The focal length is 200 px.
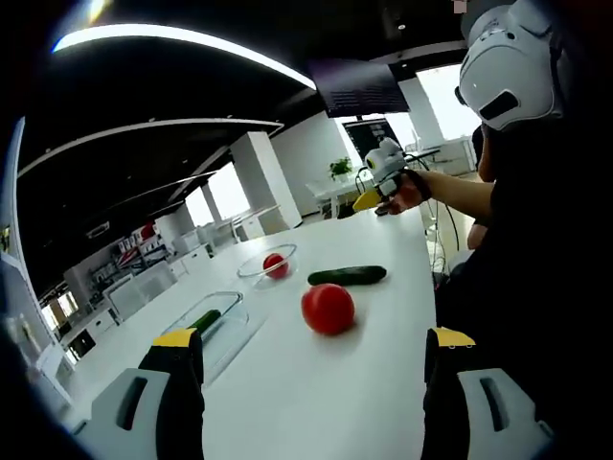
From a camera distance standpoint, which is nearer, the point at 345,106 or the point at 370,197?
the point at 370,197

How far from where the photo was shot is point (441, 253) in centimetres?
157.7

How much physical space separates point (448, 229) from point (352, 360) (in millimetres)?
2260

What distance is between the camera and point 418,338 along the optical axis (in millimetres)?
190

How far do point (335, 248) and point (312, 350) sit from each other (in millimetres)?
353

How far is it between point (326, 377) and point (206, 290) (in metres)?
0.592

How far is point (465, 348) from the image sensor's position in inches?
2.54

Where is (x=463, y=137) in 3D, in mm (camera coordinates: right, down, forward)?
(3289, -2096, 3160)

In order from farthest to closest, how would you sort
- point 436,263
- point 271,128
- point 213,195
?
1. point 213,195
2. point 271,128
3. point 436,263

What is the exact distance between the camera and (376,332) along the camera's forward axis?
0.232m

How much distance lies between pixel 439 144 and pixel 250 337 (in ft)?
15.893

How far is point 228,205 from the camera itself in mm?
5647

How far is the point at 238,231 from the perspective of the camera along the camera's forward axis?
306.0cm

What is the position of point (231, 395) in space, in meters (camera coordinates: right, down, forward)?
(-0.110, 0.217, 0.188)

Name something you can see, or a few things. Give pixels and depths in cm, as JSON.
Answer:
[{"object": "white table", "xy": [316, 393], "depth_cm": 17.1}]

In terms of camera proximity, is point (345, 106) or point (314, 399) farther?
point (345, 106)

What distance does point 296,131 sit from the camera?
4860 mm

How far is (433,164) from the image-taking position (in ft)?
12.398
